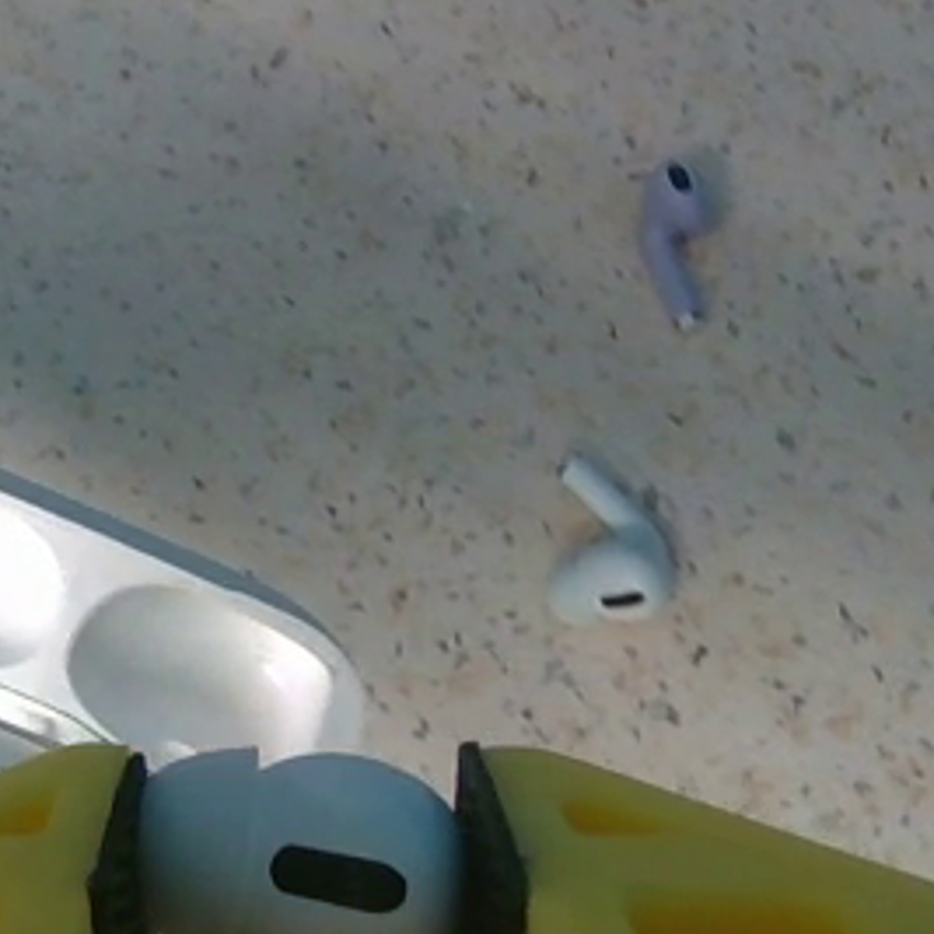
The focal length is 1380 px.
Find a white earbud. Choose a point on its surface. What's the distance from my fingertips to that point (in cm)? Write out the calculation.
Where the fingertips would meet: at (305, 820), depth ≈ 9.3 cm
White earbud: at (617, 578), depth ≈ 23.8 cm
Forward = object depth − fingertip depth = 23.8 − 9.3 = 14.5 cm
Right of the fingertips ≈ 5.6 cm
Down from the fingertips ≈ 1.2 cm
Distance = √(forward² + right² + down²) = √(14.5² + 5.6² + 1.2²) = 15.6 cm
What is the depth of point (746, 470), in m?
0.251
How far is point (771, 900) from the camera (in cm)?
6.8
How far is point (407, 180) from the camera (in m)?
0.300
